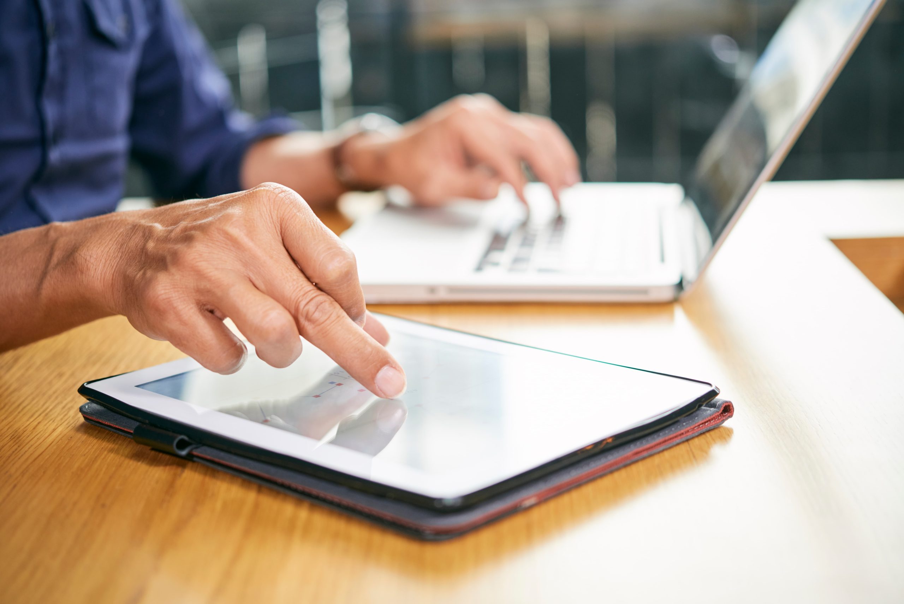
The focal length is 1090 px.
Query: What's the depth of the tablet in this frame (centimeters)?
Result: That's 44.5 cm.
Query: What's the range from the camera to the laptop keyboard (centimeters)?
Result: Approximately 75.9 cm.
